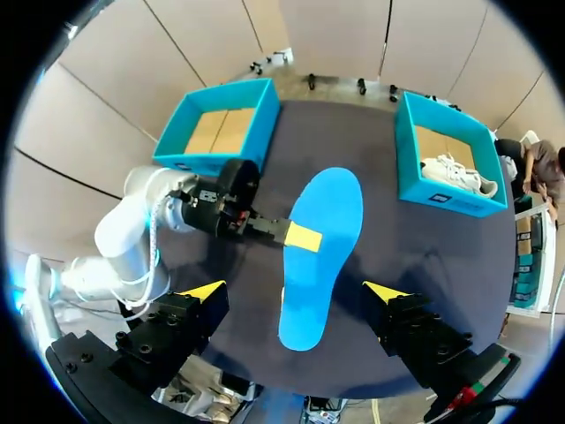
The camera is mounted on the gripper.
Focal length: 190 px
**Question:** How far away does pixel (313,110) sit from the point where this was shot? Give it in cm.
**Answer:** 56.5 cm.

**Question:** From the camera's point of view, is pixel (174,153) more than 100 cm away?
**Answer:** No.

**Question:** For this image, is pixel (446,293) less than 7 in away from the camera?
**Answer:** No.

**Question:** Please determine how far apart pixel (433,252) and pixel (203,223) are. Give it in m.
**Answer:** 0.559 m.

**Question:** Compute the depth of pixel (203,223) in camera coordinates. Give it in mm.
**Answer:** 211 mm.

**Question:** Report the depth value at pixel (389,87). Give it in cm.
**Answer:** 144.3 cm.

